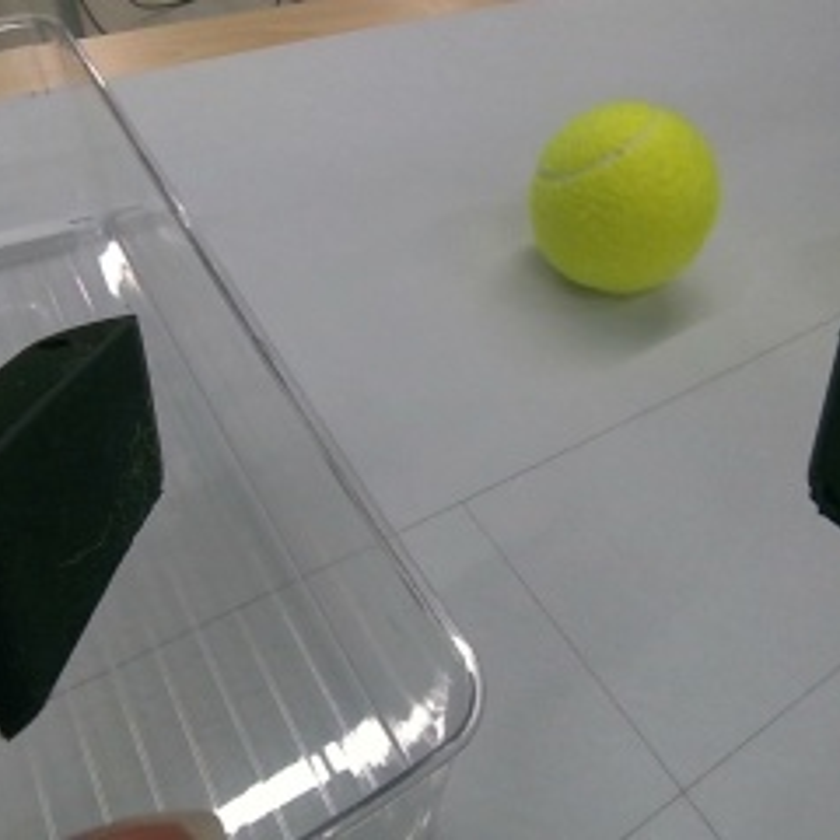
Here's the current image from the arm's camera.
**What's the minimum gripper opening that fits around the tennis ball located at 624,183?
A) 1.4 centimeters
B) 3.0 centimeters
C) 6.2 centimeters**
C) 6.2 centimeters

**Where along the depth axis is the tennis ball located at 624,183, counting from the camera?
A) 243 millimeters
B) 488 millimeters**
A) 243 millimeters

